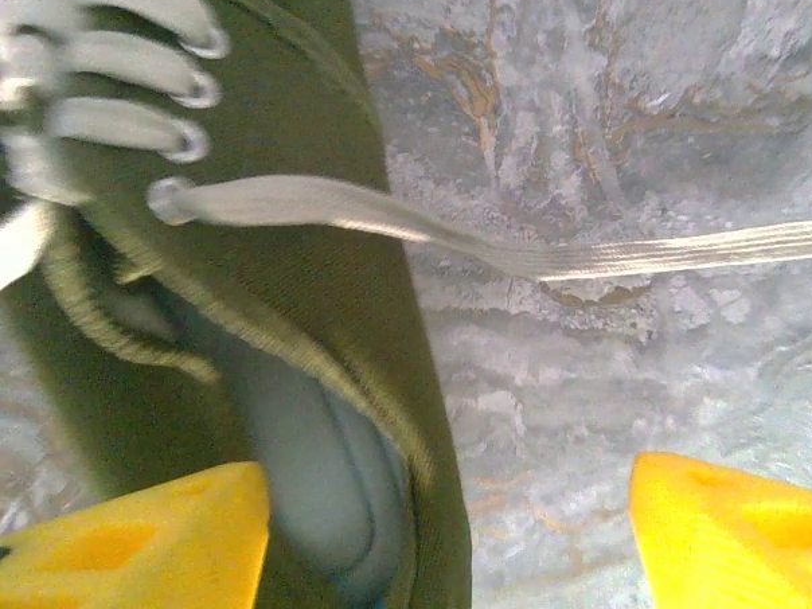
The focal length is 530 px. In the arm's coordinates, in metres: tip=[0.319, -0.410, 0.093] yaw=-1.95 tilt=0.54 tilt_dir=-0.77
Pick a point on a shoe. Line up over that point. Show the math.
Shoe: pixel (192, 347)
Spot straight below the gripper: (427, 462)
Error right in the image ≈ -0.048 m
Error up in the image ≈ 0.023 m
Image right, in the arm's axes = (cos(yaw), sin(yaw)) = (cos(-1.95), sin(-1.95)) = (-0.370, -0.929)
Image up, in the arm's axes = (-sin(yaw), cos(yaw)) = (0.929, -0.370)
Move = error right * image right + error up * image up = -0.048 * (-0.370, -0.929) + 0.023 * (0.929, -0.370) = (0.039, 0.036) m
New position = tip + move = (0.319, -0.410) + (0.039, 0.036) = (0.358, -0.374) m
Length of the move = sqrt(0.039^2 + 0.036^2) = 0.053 m
Lined up before moving (within 0.02 m)? 0.053 >= 0.02, so no
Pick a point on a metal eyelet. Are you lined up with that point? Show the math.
Metal eyelet: pixel (195, 141)
Spot straight below the gripper: (427, 462)
Error right in the image ≈ -0.044 m
Error up in the image ≈ 0.061 m
Image right, in the arm's axes = (cos(yaw), sin(yaw)) = (cos(-1.95), sin(-1.95)) = (-0.370, -0.929)
Image up, in the arm's axes = (-sin(yaw), cos(yaw)) = (0.929, -0.370)
Move = error right * image right + error up * image up = -0.044 * (-0.370, -0.929) + 0.061 * (0.929, -0.370) = (0.073, 0.018) m
New position = tip + move = (0.319, -0.410) + (0.073, 0.018) = (0.392, -0.392) m
Length of the move = sqrt(0.073^2 + 0.018^2) = 0.075 m
Lined up (within 0.02 m)? 0.075 >= 0.02, so no
